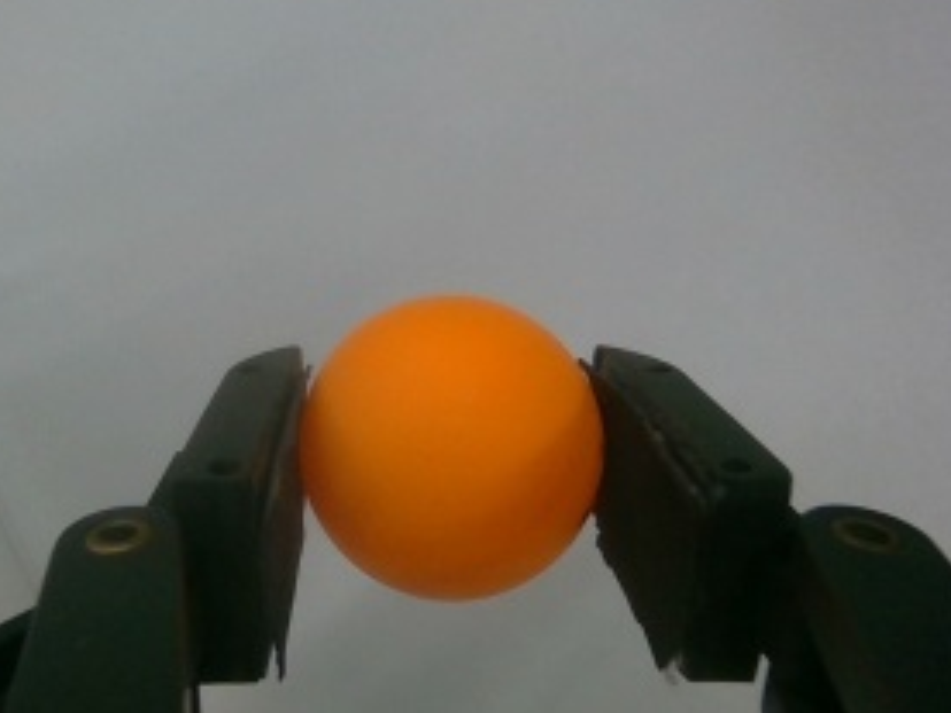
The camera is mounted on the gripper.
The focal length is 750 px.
Determine the physical width of the orange ball. Tell me briefly.
For the orange ball, the width is 1.4 inches.
camera to the orange ball distance pls
Tell me briefly.
The orange ball sits 3.3 inches from the camera.
